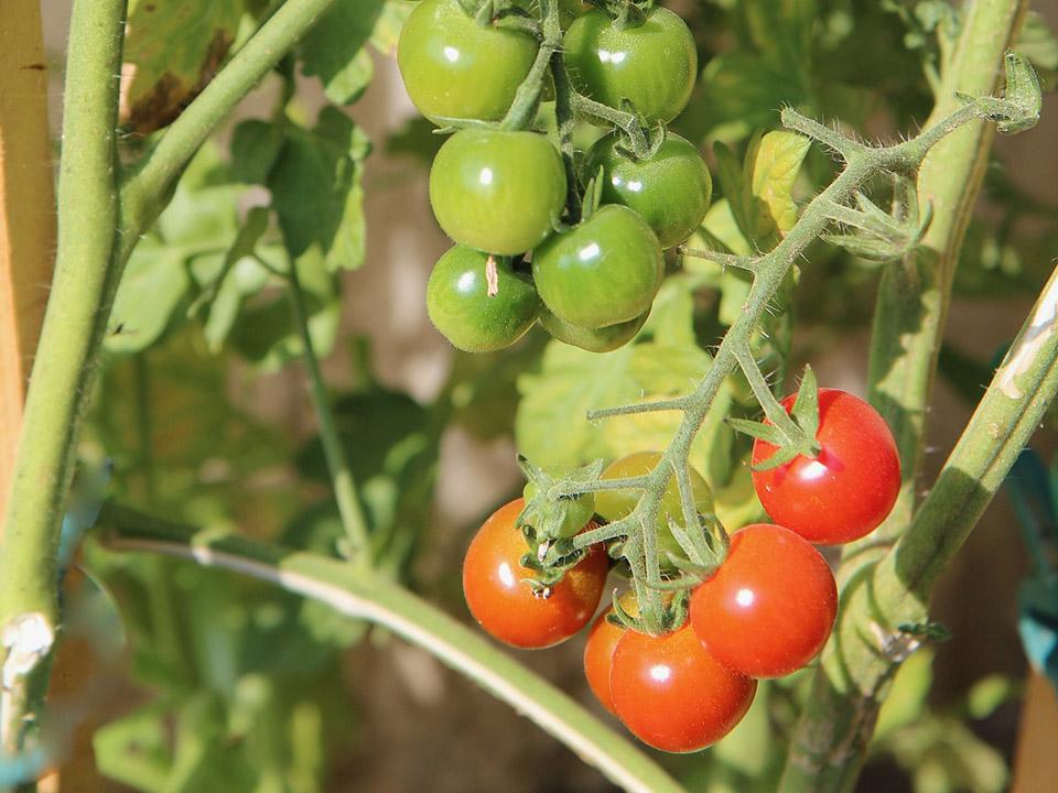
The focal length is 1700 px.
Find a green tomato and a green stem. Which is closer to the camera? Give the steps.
Green tomato: pixel (497, 189), depth: about 29.1 cm
Green stem: pixel (331, 437), depth: about 46.1 cm
Compare the depths: 29.1 < 46.1
Closer: green tomato
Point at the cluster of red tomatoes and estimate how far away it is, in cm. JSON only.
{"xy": [724, 607], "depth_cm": 31.2}
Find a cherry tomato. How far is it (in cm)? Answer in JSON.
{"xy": [834, 474], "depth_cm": 31.0}
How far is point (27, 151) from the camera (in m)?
0.378
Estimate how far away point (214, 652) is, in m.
0.614
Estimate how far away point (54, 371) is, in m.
0.349
